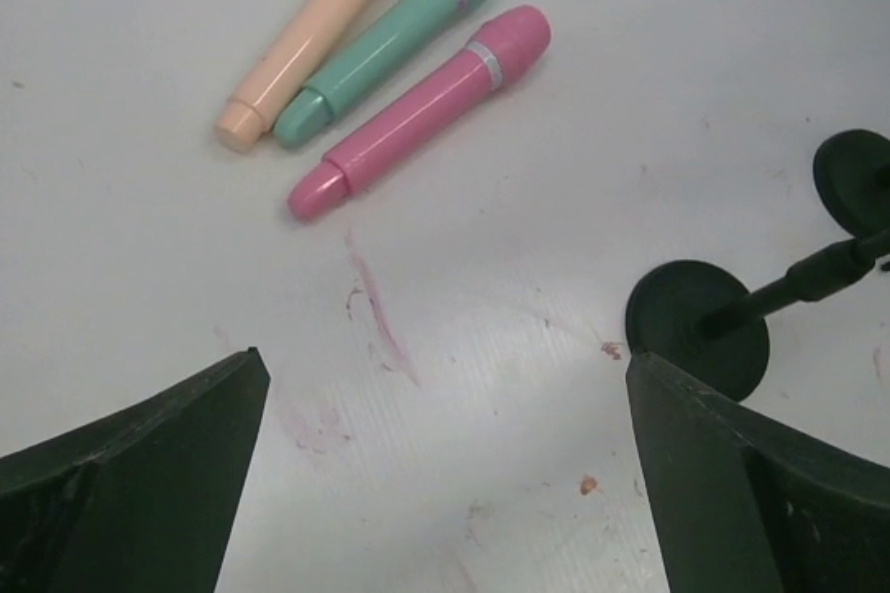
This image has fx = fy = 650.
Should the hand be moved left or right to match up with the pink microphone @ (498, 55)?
right
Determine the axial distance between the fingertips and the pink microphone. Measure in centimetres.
33.3 cm
